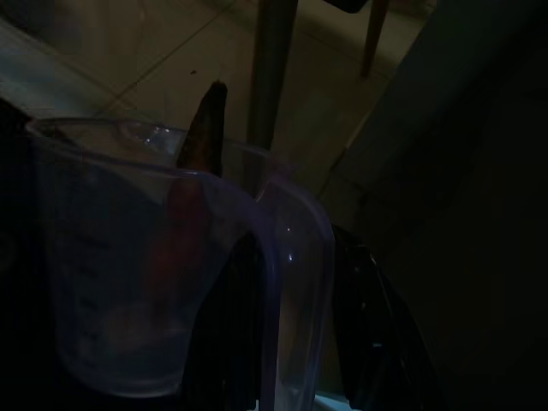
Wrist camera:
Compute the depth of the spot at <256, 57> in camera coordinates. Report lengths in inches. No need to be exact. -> It's 19 inches away.
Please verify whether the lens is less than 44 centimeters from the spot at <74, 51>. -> no
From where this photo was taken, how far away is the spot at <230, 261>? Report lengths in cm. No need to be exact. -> It's about 8 centimeters away.
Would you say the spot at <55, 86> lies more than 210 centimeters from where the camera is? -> no
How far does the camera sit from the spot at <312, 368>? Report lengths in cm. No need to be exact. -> The camera is 10 centimeters from the spot at <312, 368>.
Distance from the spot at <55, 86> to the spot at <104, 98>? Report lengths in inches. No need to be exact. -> Close to 5 inches.
